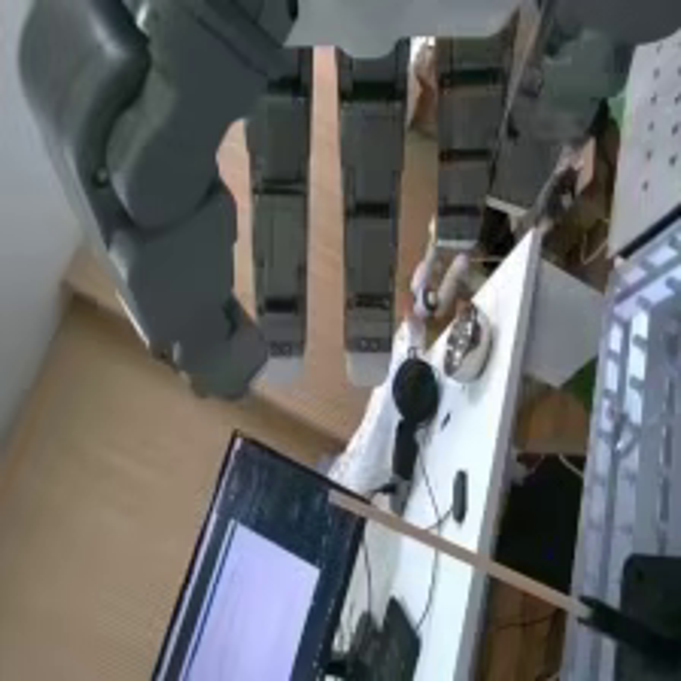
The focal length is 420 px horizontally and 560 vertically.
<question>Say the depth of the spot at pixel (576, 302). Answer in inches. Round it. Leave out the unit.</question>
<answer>28</answer>
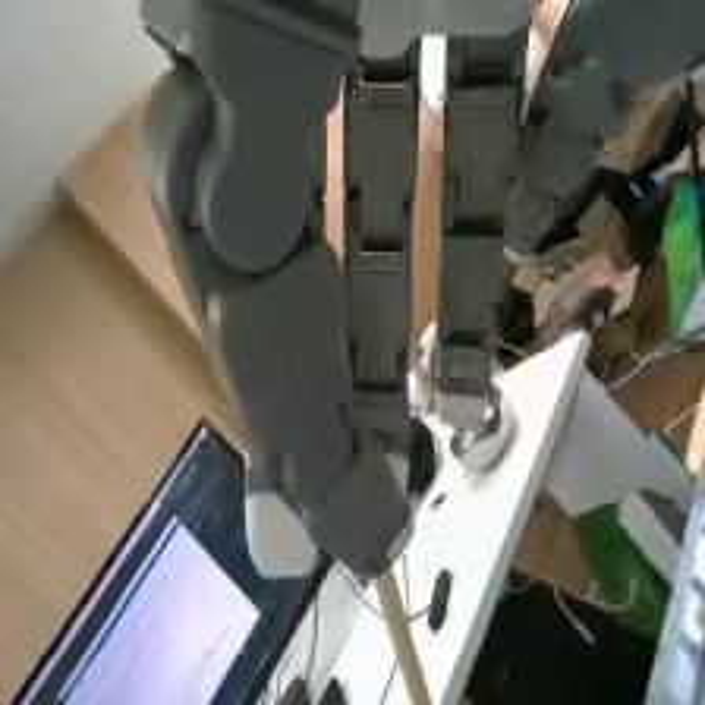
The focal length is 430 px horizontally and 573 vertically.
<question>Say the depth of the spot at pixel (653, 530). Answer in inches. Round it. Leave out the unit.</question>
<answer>33</answer>
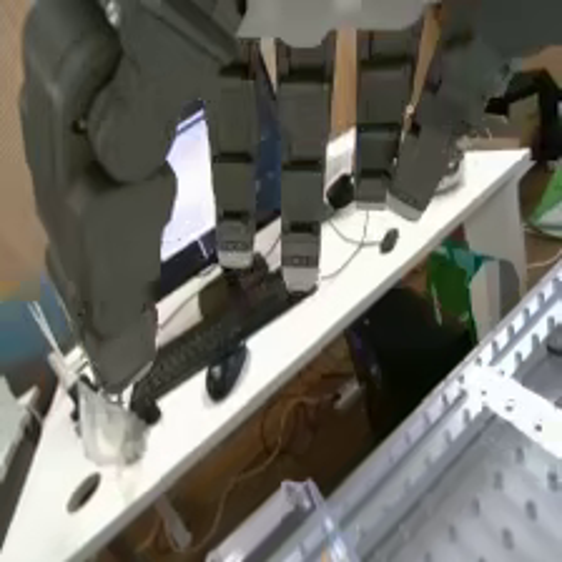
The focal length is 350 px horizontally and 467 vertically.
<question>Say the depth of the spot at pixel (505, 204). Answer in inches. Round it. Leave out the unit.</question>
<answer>31</answer>
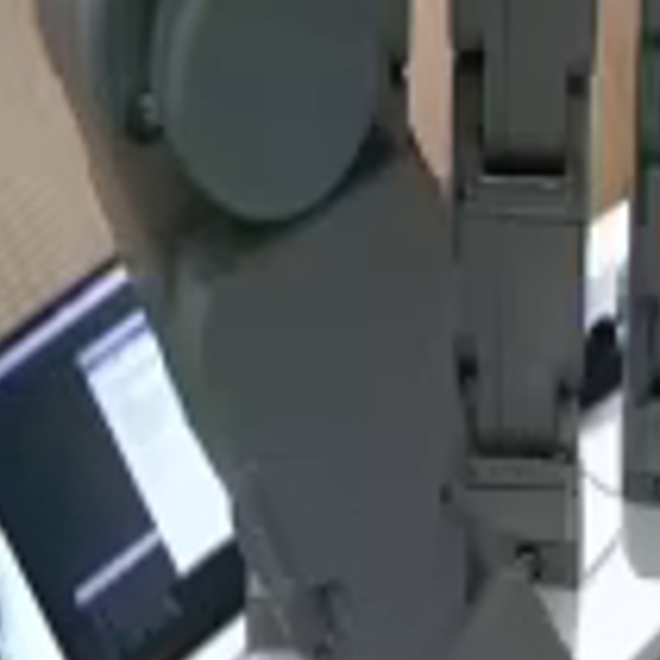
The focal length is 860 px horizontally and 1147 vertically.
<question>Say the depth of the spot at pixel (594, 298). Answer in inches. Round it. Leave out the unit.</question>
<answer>44</answer>
